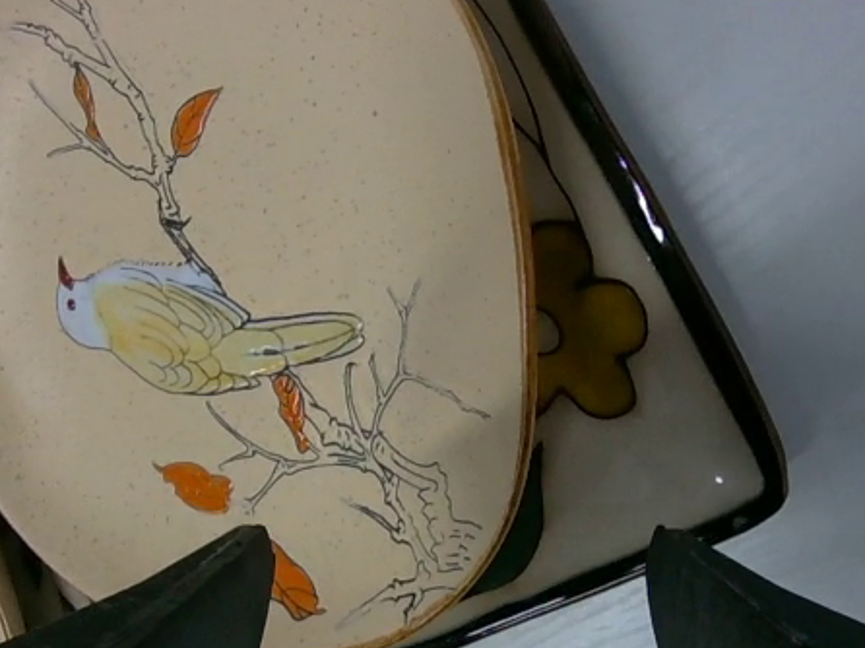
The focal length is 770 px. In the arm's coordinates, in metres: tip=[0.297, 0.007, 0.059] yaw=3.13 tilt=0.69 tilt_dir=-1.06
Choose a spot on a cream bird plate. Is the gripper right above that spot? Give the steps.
Cream bird plate: pixel (210, 218)
Where the gripper would land: (503, 498)
Error right in the image ≈ -0.084 m
Error up in the image ≈ 0.063 m
Image right, in the arm's axes = (cos(yaw), sin(yaw)) = (cos(3.13), sin(3.13)) = (-1.000, 0.012)
Image up, in the arm's axes = (-sin(yaw), cos(yaw)) = (-0.012, -1.000)
Move = error right · image right + error up · image up = -0.084 · (-1.000, 0.012) + 0.063 · (-0.012, -1.000) = (0.083, -0.064) m
Goal = tip + move = (0.297, 0.007) + (0.083, -0.064) = (0.380, -0.057) m
Distance to move = √(0.083² + (-0.064)²) = 0.105 m
Lined up (within 0.02 m)? 0.105 ≥ 0.02, so no
